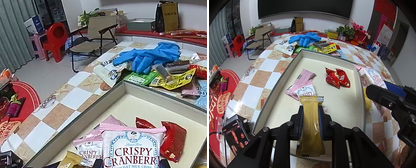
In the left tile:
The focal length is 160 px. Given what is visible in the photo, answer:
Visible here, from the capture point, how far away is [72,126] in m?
0.283

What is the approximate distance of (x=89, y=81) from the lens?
44.1 cm

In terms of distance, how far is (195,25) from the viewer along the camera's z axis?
52.55 inches

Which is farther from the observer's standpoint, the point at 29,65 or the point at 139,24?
the point at 29,65

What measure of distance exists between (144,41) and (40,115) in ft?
4.372

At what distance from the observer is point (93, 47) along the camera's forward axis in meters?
1.562

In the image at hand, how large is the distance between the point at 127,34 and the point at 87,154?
60.30 inches

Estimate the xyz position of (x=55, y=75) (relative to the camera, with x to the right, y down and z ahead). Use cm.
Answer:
(-59.7, -12.9, 194.9)

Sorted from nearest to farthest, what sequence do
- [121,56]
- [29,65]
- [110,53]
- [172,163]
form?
[172,163] < [121,56] < [110,53] < [29,65]

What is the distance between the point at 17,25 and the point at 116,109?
2922mm

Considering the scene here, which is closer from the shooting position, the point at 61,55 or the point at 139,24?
the point at 139,24

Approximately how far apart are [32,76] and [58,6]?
46.81 inches

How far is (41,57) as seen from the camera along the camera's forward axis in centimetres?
263.8

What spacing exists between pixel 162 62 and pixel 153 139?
344mm

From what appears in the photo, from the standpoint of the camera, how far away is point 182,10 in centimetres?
134.8

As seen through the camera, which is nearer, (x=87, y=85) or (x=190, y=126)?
(x=190, y=126)

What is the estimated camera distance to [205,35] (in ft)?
3.919

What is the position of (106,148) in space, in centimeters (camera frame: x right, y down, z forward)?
(0.2, 4.9, 11.5)

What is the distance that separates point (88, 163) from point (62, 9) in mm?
2601

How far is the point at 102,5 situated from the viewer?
6.610 feet

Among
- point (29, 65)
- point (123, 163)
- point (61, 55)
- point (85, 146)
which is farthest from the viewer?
point (29, 65)

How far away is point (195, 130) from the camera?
0.230m

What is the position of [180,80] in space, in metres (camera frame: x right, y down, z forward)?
(0.172, -0.015, 0.333)
